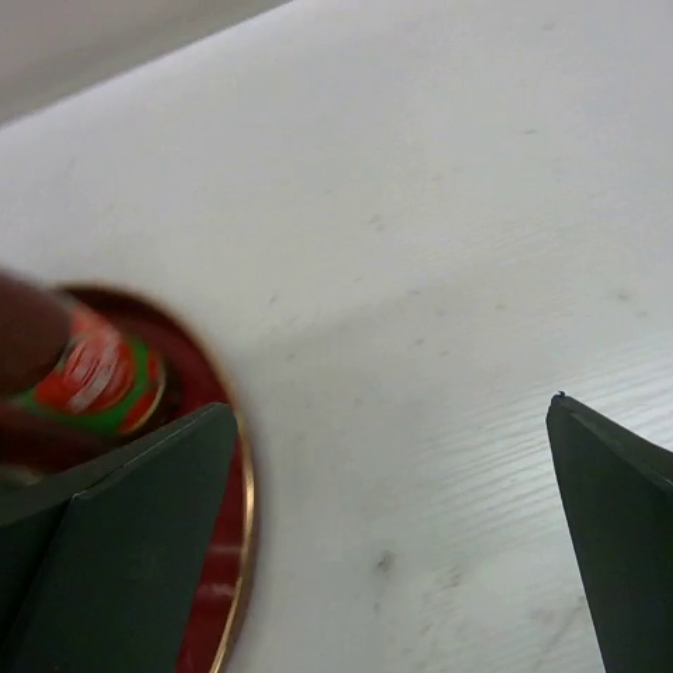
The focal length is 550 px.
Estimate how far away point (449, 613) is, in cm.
23.6
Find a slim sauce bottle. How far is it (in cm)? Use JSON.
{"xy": [35, 349], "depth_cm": 22.3}
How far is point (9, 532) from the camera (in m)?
0.068
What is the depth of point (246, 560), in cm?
24.5
